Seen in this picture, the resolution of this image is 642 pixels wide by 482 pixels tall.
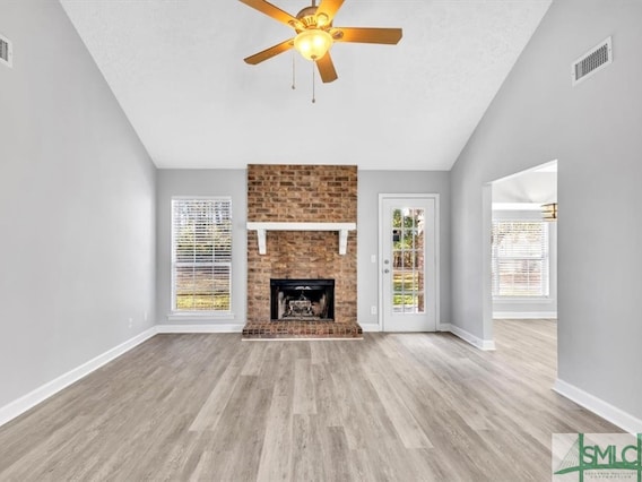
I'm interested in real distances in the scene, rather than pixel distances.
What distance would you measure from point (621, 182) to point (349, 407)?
262 cm

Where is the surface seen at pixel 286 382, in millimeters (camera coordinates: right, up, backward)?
(-334, -1352, -3287)

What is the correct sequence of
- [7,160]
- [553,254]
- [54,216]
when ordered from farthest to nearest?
1. [553,254]
2. [54,216]
3. [7,160]

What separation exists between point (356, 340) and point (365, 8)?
12.9 feet

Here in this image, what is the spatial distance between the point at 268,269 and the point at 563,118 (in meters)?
3.92

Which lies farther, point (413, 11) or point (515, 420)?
point (413, 11)

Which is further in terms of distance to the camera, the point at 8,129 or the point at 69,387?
the point at 69,387

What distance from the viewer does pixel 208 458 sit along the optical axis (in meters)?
2.07

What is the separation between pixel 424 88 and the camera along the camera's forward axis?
13.5 feet

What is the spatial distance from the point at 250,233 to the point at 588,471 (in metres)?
4.35

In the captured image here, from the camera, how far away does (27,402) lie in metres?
2.64

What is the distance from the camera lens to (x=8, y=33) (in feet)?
8.28

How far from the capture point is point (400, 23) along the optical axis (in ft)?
11.3

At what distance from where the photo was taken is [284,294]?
5.41 metres

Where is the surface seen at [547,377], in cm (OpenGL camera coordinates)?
(226, -137, -358)

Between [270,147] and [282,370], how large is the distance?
119 inches

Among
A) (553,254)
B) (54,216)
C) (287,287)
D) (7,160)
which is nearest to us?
(7,160)

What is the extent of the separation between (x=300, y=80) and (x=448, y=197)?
116 inches

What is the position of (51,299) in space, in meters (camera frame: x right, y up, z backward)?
(-2.37, -0.51, -2.94)

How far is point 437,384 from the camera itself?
3.32 metres

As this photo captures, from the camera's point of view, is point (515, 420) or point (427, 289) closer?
point (515, 420)

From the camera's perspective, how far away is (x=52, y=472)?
191 cm

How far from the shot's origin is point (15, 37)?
2.59 m
